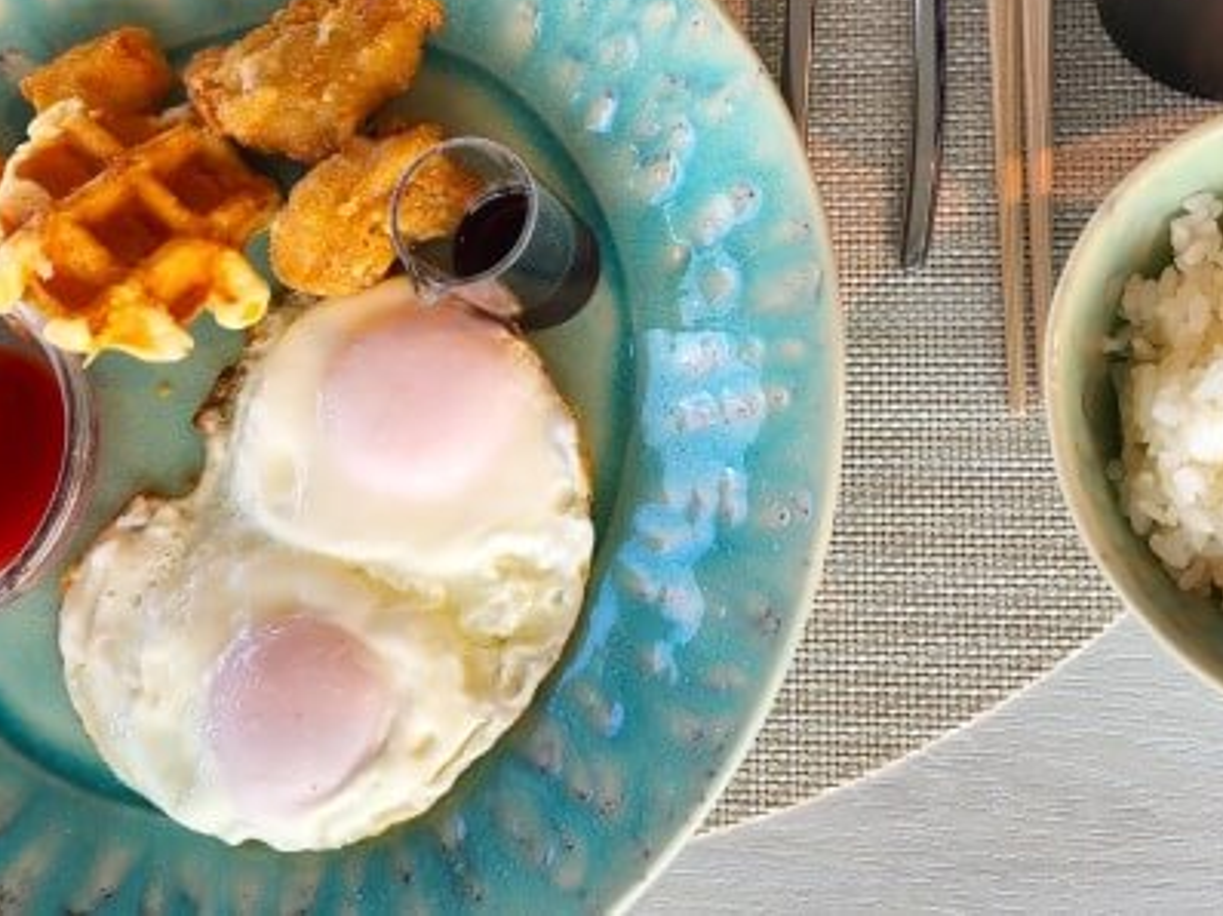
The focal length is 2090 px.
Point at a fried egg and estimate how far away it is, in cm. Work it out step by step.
Position in the image: (336, 579)
Edge pixels: (158, 806), (526, 345)
Apparent span = sqrt((526 - 158)**2 + (806 - 345)**2) = 590 px
True span ~ 12.9 cm
Distance from the camera = focal length * true span / apparent span = 2090 * 12.9 / 590 = 45.7 cm
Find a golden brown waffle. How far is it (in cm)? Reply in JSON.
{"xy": [127, 232], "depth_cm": 46.3}
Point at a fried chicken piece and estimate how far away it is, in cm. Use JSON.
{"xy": [318, 63], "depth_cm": 46.0}
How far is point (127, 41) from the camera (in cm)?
47.3
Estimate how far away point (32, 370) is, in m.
0.485
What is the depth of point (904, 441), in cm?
46.1
